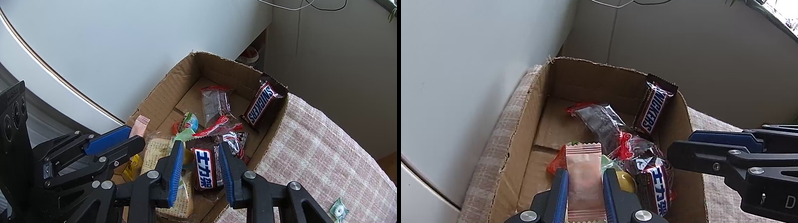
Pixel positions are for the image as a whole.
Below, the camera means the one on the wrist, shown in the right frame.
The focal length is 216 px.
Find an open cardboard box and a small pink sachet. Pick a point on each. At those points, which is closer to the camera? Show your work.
Open cardboard box: at (519, 132), depth: about 18.3 cm
Small pink sachet: at (584, 185), depth: about 11.9 cm
Compare the depths: 11.9 < 18.3
Closer: small pink sachet
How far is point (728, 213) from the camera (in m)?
0.222
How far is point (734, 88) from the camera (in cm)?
66.9
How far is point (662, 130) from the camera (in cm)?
26.5
